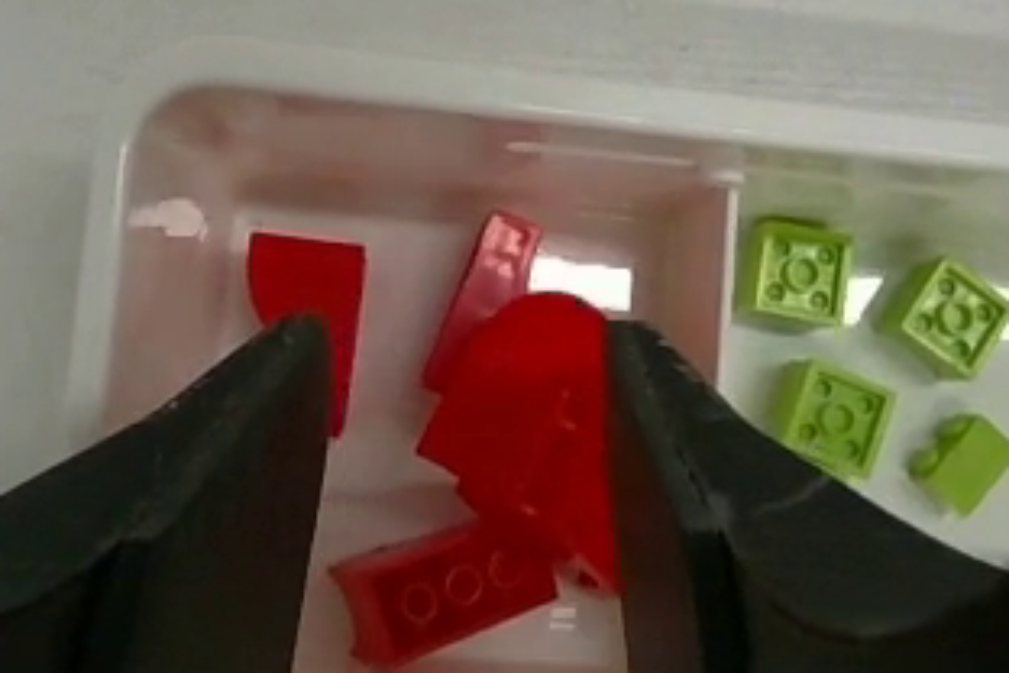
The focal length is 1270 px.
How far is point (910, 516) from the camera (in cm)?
22.8
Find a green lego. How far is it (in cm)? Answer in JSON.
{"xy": [945, 312], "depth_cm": 22.3}
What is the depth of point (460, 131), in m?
0.18
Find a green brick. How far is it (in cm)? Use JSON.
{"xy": [958, 467], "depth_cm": 22.2}
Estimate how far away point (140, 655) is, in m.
0.08
